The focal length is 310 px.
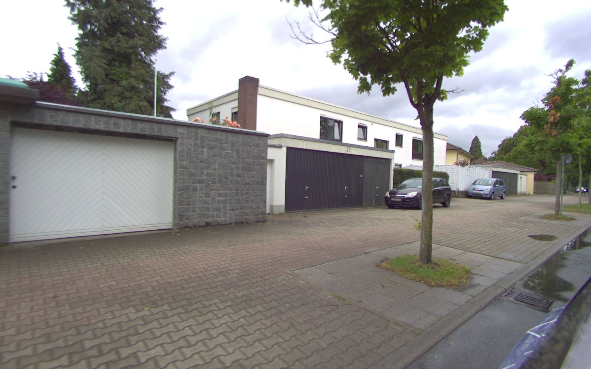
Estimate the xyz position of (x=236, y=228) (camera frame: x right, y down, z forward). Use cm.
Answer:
(-131, 109, 724)

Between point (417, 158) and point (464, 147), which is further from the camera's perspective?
point (464, 147)

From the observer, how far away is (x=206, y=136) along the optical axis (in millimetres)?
7206

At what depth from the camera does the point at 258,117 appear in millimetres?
18191

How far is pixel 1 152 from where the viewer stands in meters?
4.96

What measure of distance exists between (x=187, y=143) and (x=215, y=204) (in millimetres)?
1541

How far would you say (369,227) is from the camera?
830 cm

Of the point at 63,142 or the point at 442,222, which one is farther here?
the point at 442,222

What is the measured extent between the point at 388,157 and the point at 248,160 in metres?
10.6

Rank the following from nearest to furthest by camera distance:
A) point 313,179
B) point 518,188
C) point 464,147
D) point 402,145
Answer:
point 313,179 < point 402,145 < point 518,188 < point 464,147

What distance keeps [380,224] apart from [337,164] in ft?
17.4

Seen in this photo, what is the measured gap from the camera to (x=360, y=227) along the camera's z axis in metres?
8.23

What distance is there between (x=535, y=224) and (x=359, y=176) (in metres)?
6.91

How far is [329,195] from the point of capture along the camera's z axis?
13593mm

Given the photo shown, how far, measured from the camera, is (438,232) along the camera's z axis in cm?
814

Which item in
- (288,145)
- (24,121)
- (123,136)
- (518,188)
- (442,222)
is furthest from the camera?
(518,188)

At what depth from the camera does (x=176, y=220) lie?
6.87 metres

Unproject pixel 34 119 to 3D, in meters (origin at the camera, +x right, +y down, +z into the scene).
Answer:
(-4.36, -1.01, 5.18)

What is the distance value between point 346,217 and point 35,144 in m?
8.12

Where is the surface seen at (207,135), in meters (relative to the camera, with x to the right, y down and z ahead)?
(-1.98, -1.04, 7.23)

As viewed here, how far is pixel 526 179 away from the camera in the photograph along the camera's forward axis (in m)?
35.2

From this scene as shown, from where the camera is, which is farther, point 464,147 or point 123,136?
point 464,147

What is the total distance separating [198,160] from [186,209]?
113 cm
